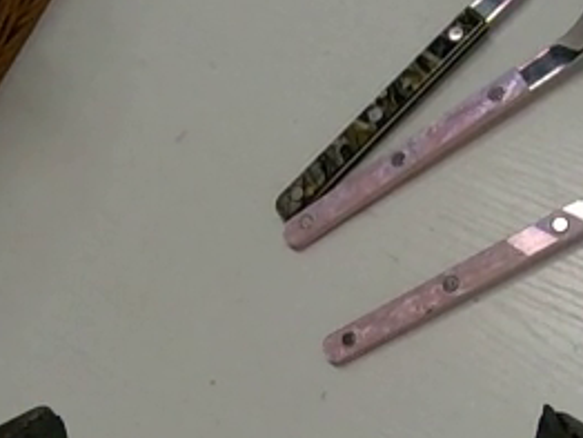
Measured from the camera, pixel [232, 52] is 42.2 cm away.
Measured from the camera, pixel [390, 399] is 33.5 cm away.
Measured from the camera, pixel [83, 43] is 46.3 cm away.
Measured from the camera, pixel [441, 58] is 36.4 cm away.
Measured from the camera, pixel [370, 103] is 38.1 cm away.
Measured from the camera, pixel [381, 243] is 35.8 cm away.
